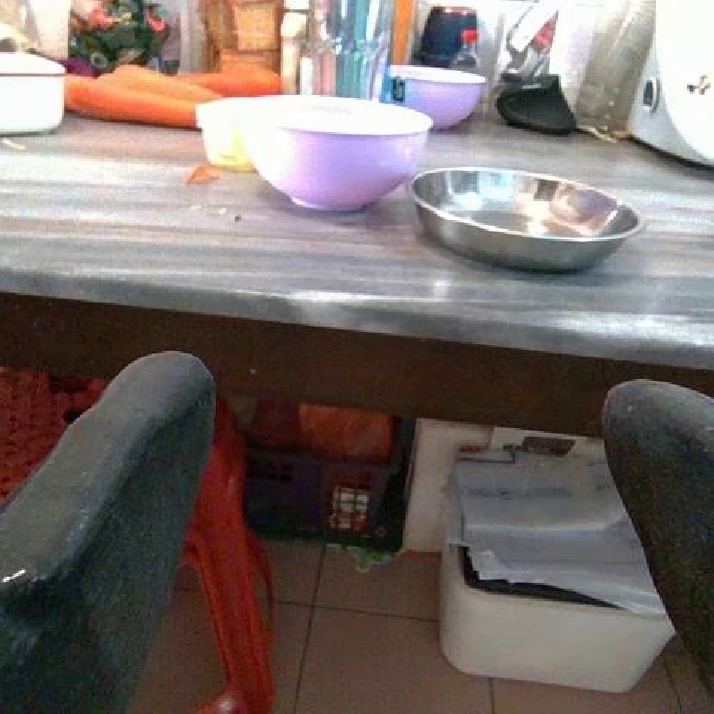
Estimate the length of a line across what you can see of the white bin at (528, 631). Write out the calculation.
Physical size: about 30.1 cm
Edge pixels: (440, 602), (645, 670)
Size in pixels = sqrt((645 - 440)^2 + (670 - 602)^2) = 216 px
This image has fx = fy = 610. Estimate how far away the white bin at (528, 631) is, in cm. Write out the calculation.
Distance from the camera = focal length * physical size / size in pixels = 610 * 30.1 / 216 = 85.0 cm
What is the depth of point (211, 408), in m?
0.097
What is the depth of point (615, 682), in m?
0.873
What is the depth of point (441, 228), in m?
0.365
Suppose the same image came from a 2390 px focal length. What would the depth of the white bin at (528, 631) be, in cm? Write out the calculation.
Distance from the camera = focal length * physical size / size in pixels = 2390 * 30.1 / 216 = 333.1 cm
